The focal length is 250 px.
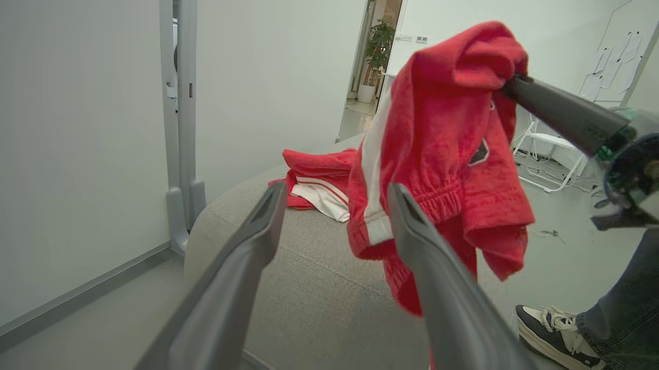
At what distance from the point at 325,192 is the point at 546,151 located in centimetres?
356.0

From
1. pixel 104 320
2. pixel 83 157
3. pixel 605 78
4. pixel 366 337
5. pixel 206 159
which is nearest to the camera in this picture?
pixel 366 337

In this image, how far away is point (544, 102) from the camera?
0.455 ft

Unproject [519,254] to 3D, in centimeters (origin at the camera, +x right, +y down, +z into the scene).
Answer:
(10.2, 4.2, 13.2)

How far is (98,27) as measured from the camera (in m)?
0.408

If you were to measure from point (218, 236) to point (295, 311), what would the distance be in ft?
0.573

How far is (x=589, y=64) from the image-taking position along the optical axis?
2.297 metres

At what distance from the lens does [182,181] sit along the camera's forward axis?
669mm

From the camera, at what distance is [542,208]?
5.403 ft

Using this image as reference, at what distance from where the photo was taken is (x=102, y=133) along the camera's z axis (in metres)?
0.469

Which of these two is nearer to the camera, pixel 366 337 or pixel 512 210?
pixel 512 210

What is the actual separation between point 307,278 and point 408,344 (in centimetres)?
15.1

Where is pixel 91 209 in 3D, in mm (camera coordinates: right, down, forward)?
(-483, 66, 489)

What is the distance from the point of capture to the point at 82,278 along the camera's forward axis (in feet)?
1.671

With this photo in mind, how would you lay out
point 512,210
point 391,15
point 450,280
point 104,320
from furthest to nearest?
point 391,15 > point 104,320 > point 512,210 > point 450,280

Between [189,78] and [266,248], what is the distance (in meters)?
0.655

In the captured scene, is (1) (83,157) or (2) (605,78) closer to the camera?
(1) (83,157)

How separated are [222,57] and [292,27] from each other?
1.028 feet

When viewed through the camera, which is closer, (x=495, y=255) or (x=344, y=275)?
(x=495, y=255)

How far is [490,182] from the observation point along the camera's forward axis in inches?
5.35

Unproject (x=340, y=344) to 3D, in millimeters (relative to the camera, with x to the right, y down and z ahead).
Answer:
(14, 225, 332)

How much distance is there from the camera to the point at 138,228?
594mm

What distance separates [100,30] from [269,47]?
0.454 m
